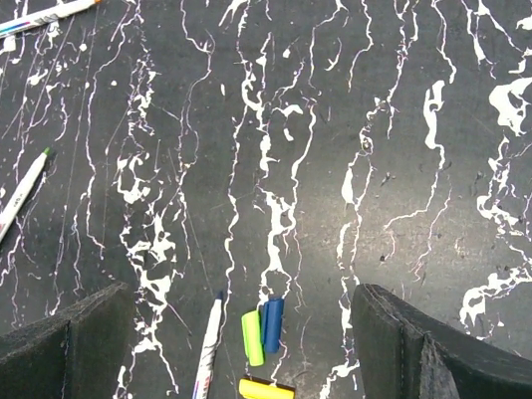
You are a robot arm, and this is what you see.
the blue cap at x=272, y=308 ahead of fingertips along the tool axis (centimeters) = 9.0
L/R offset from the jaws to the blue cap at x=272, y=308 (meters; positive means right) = +0.015
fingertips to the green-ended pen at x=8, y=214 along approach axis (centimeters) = 18.9
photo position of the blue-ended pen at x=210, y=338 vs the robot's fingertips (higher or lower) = lower
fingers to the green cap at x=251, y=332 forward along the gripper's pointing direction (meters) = 0.078
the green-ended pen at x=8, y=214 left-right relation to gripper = left
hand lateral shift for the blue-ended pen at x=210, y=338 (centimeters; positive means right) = -3.4
